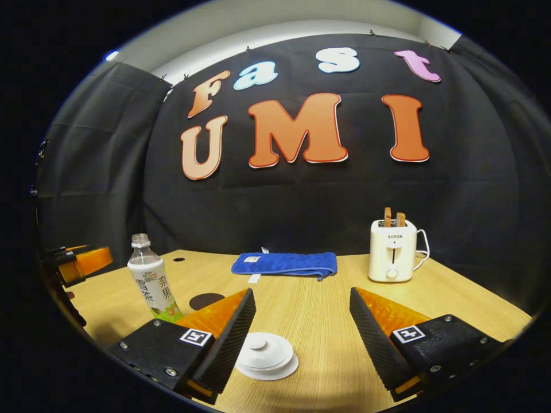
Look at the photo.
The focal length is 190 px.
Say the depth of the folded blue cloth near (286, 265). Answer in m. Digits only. 0.548
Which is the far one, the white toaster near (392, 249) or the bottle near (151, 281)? white toaster
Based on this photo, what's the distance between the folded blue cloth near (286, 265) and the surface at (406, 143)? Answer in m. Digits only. 0.628
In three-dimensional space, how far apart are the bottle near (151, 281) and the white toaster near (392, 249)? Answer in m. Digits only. 0.475
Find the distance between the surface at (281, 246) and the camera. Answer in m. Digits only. 0.712
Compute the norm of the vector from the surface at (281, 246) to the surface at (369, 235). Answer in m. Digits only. 0.340
